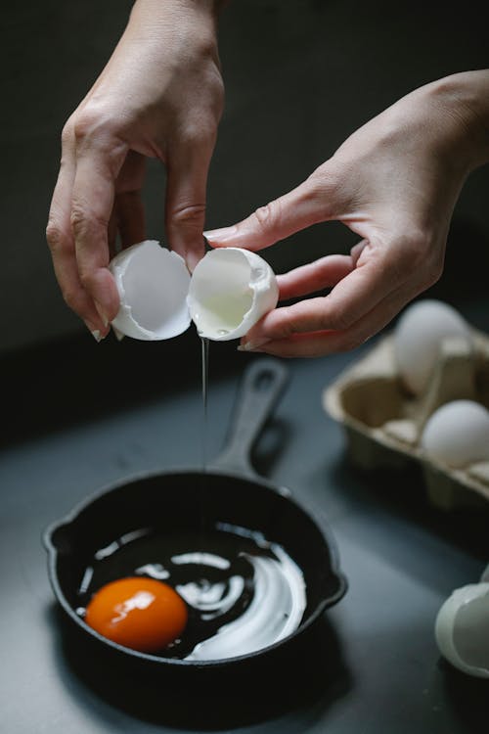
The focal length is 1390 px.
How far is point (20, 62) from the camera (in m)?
0.78
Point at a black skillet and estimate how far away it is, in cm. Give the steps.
Location: (190, 520)
Edges: (58, 599), (287, 490)
Span in pixels = sqrt((287 - 58)**2 + (599 - 490)**2) = 254 px
True span ~ 12.9 cm
Distance = focal length * true span / span in pixels = 1390 * 12.9 / 254 = 70.6 cm
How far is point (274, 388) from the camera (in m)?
0.81
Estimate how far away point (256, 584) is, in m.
0.69
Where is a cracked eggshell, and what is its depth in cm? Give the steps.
Location: (151, 292)
Edges: (144, 242), (157, 339)
Span in pixels = sqrt((157 - 144)**2 + (339 - 242)**2) = 98 px
True span ~ 4.5 cm
Distance = focal length * true span / span in pixels = 1390 * 4.5 / 98 = 63.8 cm
